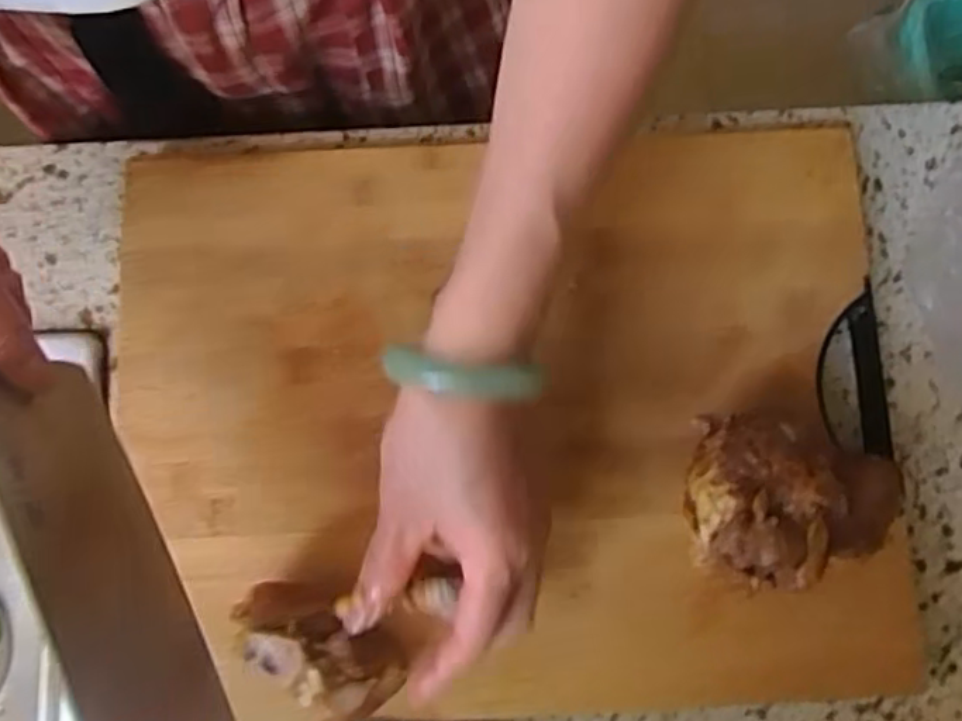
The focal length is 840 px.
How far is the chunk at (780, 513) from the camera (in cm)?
39.1
